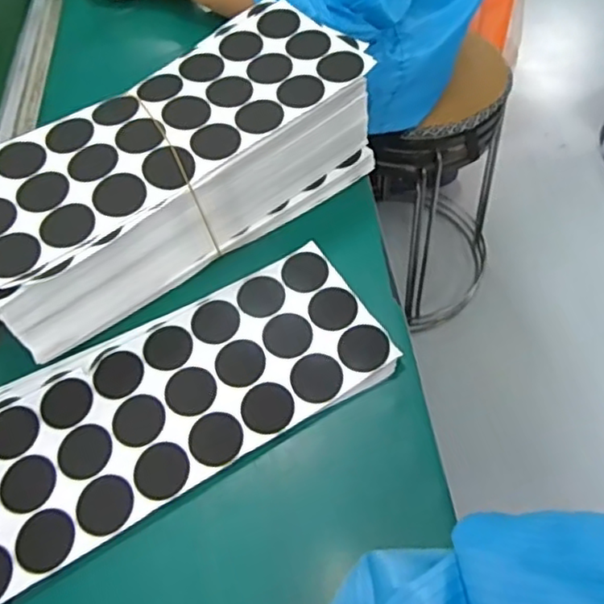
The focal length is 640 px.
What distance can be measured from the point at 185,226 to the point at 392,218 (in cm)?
107.8

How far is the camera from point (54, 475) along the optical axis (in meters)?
0.408

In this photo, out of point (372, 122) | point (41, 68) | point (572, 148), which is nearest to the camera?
point (41, 68)

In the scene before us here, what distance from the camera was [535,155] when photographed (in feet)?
5.231

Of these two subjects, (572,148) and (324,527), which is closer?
(324,527)

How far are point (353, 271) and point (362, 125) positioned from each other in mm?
121

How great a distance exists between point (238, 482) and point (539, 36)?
2208 millimetres

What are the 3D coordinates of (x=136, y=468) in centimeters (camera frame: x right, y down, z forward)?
(-10.3, 10.1, 40.5)

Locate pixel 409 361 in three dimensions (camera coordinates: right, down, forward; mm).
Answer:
(71, 38, 434)

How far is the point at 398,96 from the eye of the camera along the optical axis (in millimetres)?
810

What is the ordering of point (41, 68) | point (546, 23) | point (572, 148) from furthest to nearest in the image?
point (546, 23) → point (572, 148) → point (41, 68)

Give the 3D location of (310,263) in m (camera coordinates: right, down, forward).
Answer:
(0.006, -0.030, 0.476)

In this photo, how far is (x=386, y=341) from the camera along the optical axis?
435mm

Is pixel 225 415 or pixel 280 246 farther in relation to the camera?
pixel 280 246

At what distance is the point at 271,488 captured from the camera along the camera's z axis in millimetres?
401

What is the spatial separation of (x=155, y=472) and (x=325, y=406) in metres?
0.113

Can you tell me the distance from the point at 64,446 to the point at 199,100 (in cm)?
25.3

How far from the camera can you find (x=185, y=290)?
486 millimetres

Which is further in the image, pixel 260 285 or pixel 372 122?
pixel 372 122

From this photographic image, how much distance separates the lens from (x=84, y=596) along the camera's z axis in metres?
0.374

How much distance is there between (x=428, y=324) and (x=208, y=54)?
35.11 inches

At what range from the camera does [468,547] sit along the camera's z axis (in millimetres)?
292

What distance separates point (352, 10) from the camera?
57.6cm
